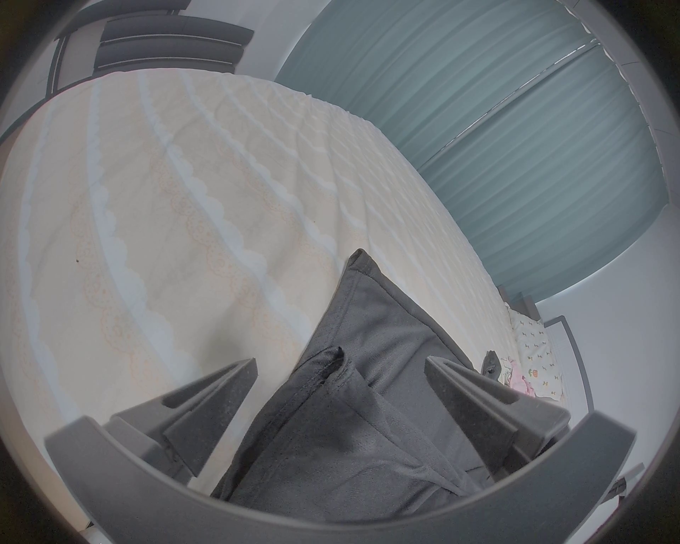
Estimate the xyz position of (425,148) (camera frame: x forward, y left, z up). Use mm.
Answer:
(1137, -641, 921)

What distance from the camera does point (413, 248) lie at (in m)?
0.327

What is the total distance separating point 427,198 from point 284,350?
79.6 cm

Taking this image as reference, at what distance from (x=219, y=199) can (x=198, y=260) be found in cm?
6.1

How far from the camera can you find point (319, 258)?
0.171 m

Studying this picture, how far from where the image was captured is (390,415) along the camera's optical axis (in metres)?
0.124

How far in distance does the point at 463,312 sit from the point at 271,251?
1.379 ft

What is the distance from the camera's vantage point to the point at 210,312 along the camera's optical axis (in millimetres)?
96

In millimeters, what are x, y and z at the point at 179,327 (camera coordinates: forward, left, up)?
(81, 90, -31)

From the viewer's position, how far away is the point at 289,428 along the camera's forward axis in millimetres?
88

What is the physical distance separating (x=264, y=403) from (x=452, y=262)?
0.548m

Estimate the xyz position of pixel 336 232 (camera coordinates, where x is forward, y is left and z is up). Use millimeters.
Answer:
(201, 3, 44)

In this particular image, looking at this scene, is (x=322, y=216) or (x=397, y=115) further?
(x=397, y=115)

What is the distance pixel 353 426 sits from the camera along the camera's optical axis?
0.344 ft

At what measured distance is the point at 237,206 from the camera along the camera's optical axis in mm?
139

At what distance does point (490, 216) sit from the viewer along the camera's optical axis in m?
1.146

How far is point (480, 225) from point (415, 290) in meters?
1.453

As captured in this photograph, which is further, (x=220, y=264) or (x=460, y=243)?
(x=460, y=243)

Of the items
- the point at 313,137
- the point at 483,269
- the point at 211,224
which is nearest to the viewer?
the point at 211,224

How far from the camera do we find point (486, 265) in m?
1.354

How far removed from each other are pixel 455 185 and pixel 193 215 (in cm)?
157.2

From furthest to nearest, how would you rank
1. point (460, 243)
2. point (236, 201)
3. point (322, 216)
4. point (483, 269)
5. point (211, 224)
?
point (483, 269), point (460, 243), point (322, 216), point (236, 201), point (211, 224)

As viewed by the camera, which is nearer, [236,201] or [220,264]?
[220,264]
